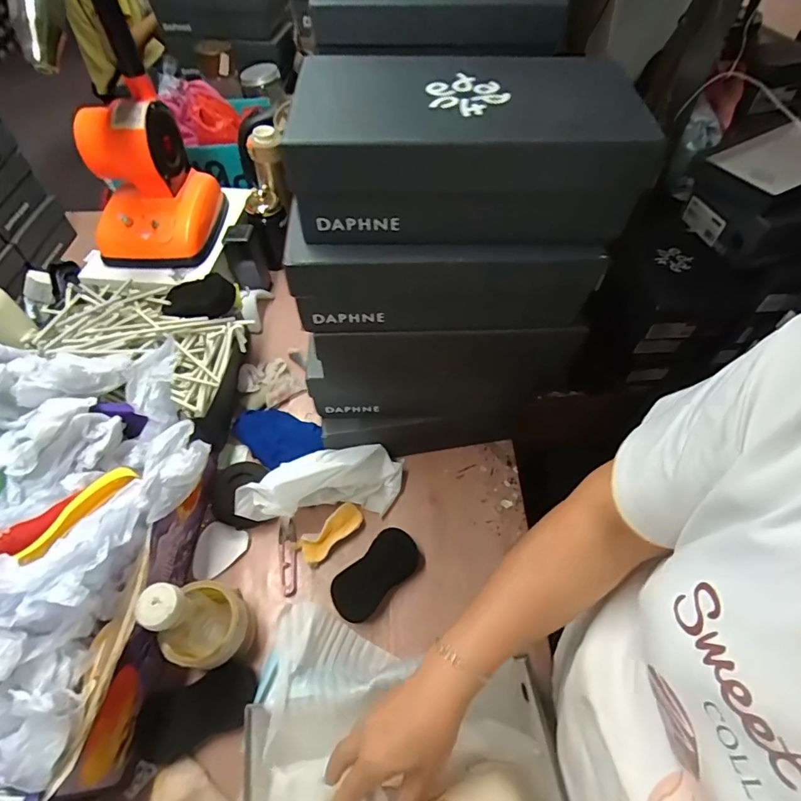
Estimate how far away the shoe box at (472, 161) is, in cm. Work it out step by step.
Edge pixels: (282, 144), (666, 149)
Real size ≈ 36.4 cm
Apparent size = sqrt((666 - 282)^2 + (149 - 144)^2) = 384 px
Focal length ≈ 470 px
Distance = focal length * real size / apparent size = 470 * 36.4 / 384 = 44.6 cm
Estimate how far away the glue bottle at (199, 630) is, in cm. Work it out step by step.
Edge pixels: (135, 620), (250, 620)
Real size ≈ 12.7 cm
Apparent size = 250 - 135 = 115 px
Distance = focal length * real size / apparent size = 470 * 12.7 / 115 = 51.9 cm
